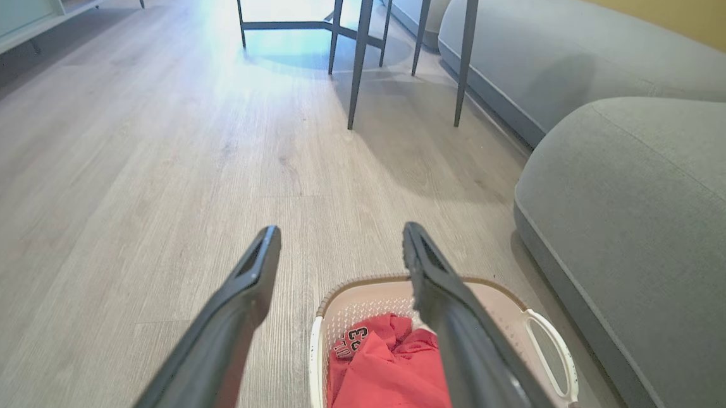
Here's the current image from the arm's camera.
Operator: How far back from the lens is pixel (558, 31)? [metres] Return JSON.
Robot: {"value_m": 0.897}
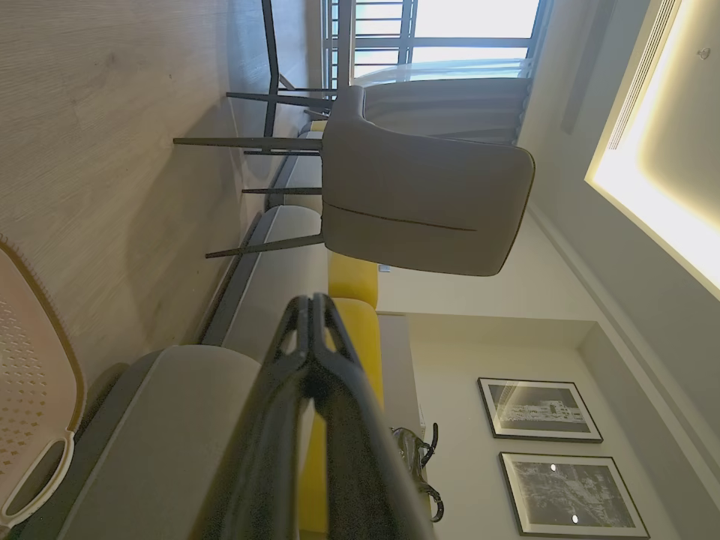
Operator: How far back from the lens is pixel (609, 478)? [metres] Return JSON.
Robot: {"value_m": 2.067}
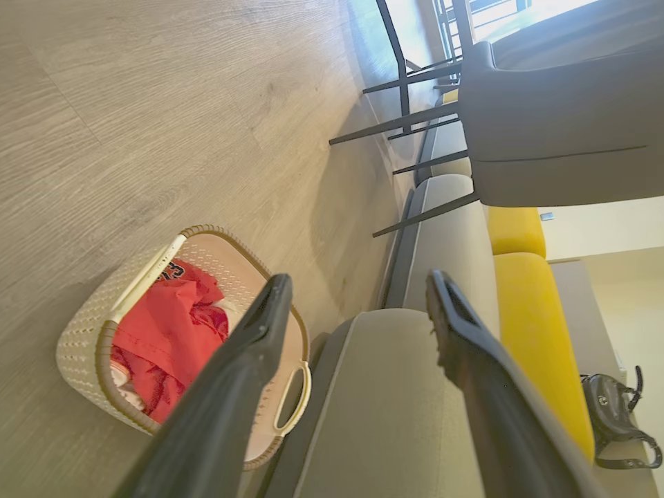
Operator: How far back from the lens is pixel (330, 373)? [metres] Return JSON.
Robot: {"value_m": 0.707}
